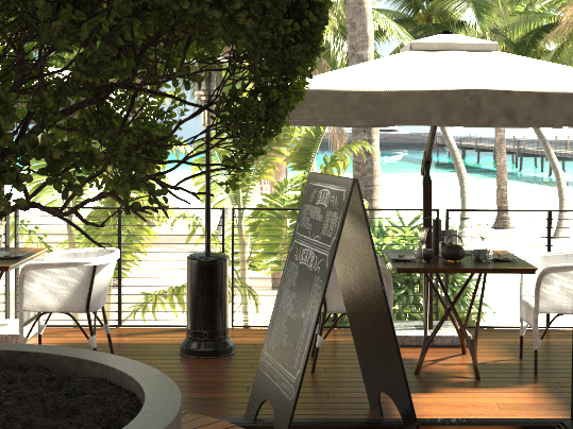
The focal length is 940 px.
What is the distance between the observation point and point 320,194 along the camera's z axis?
5.09 metres

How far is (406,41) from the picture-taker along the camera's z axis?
29.1 meters

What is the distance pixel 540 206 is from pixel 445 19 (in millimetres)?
16924

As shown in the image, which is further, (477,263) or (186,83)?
(477,263)

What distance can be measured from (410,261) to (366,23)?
7.77 meters

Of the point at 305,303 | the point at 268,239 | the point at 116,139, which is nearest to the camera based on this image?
the point at 116,139

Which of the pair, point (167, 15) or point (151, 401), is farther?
point (151, 401)

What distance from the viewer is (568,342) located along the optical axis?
7.30 meters

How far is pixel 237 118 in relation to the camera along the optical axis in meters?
2.13

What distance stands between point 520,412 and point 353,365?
1404 mm

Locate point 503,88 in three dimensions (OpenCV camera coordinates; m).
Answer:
(1.24, -0.72, 5.32)

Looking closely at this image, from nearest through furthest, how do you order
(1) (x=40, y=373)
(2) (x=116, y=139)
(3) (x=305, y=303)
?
(2) (x=116, y=139)
(1) (x=40, y=373)
(3) (x=305, y=303)

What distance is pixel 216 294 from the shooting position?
268 inches

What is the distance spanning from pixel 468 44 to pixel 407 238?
6.21 m

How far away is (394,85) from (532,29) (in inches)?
1309

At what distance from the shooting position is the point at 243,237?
45.6ft

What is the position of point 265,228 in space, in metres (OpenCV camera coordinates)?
(-0.30, 0.20, 13.60)

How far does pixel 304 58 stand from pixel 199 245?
28.0 meters

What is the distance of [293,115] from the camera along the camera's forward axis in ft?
17.5

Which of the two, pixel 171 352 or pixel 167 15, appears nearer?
pixel 167 15

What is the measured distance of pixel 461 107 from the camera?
533cm

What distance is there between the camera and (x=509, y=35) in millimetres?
36939

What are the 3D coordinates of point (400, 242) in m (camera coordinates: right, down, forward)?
(1.54, 0.38, 12.75)
